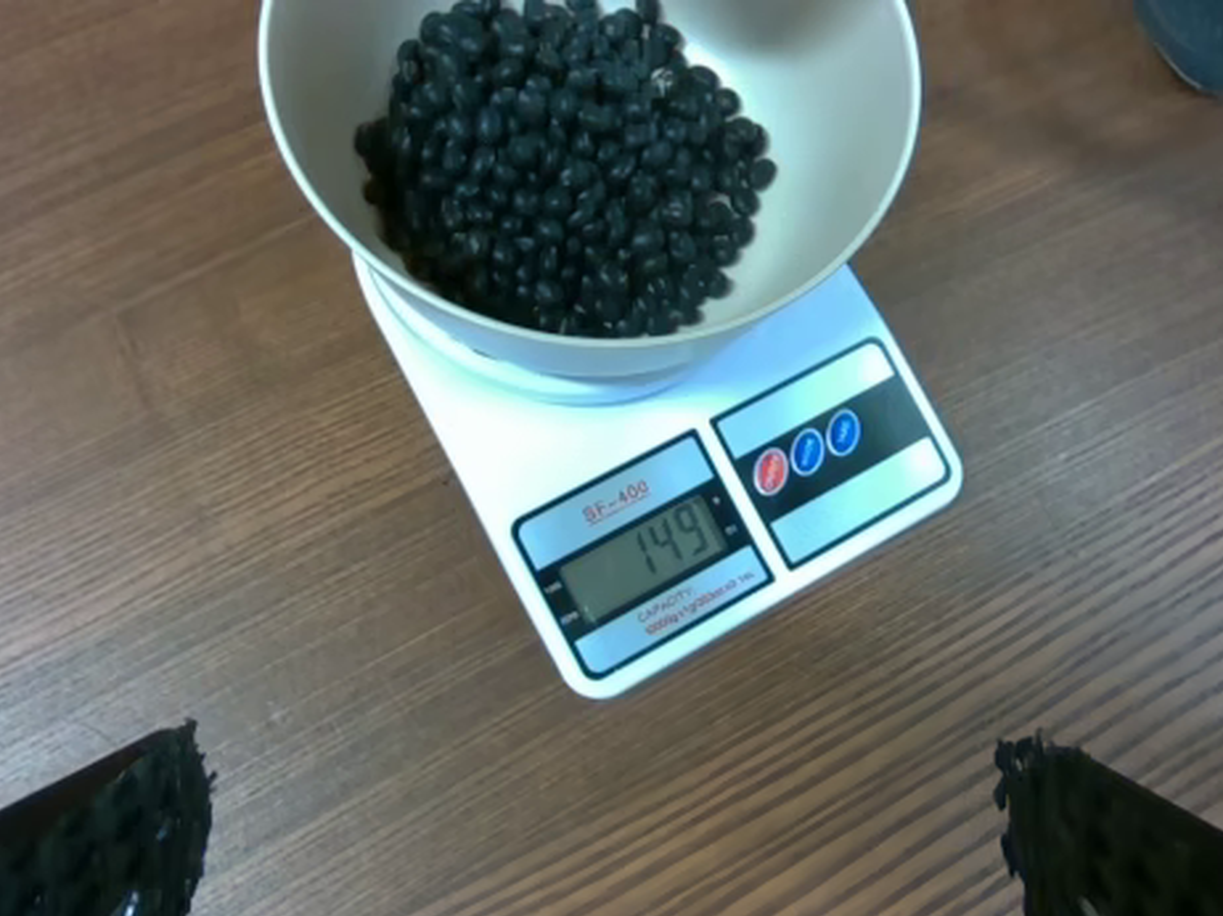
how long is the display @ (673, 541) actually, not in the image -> 5.1 centimeters.
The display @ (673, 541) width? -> 2.0 centimeters.
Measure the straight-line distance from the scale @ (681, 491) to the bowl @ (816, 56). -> 14.0 centimeters.
